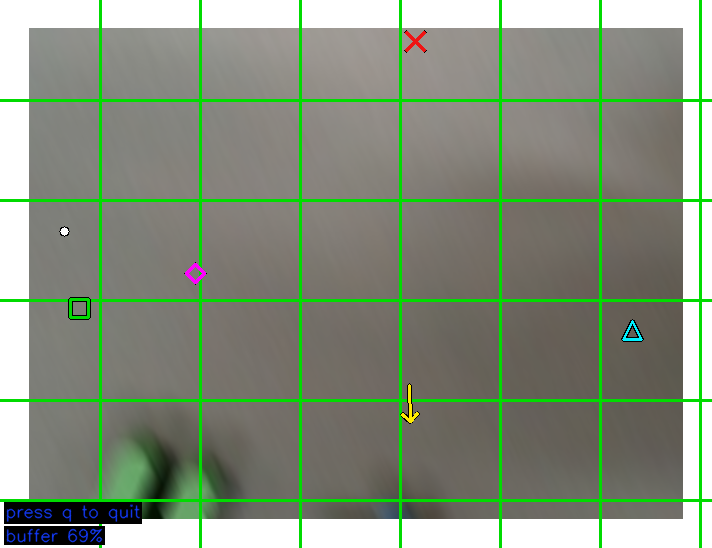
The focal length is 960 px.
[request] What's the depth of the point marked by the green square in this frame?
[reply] about 210 millimeters
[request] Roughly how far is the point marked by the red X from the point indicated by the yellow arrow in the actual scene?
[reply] about 81 millimeters
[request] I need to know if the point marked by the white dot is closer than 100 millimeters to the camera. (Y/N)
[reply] N
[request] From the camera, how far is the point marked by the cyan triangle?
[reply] about 201 millimeters
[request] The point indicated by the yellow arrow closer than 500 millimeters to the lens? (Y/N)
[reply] Y
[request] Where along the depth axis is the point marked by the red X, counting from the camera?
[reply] about 191 millimeters
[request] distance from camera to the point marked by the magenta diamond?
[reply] about 206 millimeters
